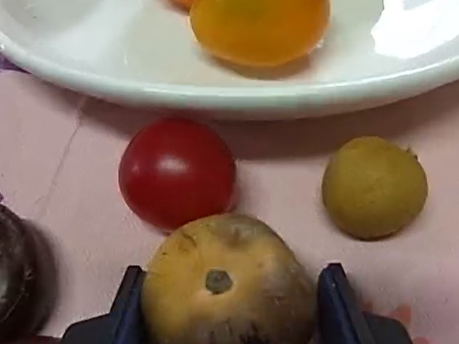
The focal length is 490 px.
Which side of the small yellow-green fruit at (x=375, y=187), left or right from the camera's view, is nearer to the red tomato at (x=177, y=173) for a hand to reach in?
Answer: Left.
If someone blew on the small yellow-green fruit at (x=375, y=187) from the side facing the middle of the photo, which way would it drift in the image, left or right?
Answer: Right.
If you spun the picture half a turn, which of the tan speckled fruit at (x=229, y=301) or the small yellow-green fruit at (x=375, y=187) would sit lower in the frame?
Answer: The small yellow-green fruit.
